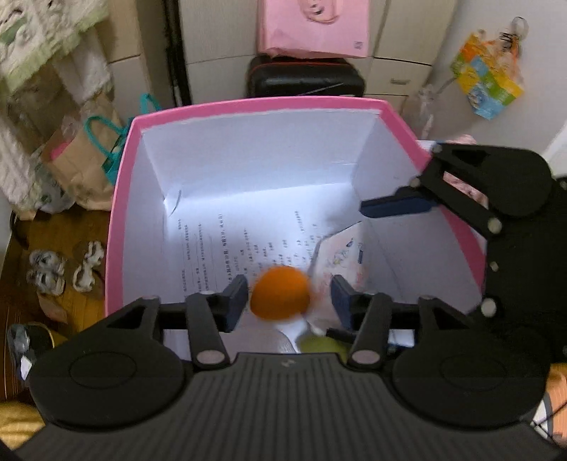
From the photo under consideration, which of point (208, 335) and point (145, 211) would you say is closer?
point (208, 335)

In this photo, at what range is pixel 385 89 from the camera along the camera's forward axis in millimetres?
1014

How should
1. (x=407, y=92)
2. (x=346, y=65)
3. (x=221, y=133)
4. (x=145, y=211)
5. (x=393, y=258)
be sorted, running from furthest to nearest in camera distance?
(x=407, y=92)
(x=346, y=65)
(x=393, y=258)
(x=221, y=133)
(x=145, y=211)

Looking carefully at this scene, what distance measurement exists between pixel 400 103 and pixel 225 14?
0.884 meters

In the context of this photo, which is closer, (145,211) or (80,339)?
(80,339)

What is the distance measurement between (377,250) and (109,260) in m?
0.221

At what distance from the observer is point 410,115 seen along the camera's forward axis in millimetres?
1101

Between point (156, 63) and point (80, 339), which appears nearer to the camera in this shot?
point (80, 339)

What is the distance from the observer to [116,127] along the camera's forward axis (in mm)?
729

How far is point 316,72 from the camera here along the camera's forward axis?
0.682 m

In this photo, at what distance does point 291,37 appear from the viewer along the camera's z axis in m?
0.611

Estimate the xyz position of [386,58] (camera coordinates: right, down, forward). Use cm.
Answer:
(40.7, -64.7, 87.1)

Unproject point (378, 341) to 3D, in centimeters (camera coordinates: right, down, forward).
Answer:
(2.6, 3.5, 6.6)

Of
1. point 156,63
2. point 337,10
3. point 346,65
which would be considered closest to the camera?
point 337,10

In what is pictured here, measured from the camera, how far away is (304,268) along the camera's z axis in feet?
0.746

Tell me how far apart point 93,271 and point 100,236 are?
0.164m

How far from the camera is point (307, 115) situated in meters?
0.196

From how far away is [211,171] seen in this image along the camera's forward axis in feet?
0.741

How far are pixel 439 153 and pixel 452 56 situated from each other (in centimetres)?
111.5

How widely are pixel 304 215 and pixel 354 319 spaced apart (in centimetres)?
15.8

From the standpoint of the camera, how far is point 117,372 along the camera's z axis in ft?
0.147

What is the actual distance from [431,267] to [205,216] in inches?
7.96

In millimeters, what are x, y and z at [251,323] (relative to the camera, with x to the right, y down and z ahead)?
(-27, 82, 195)
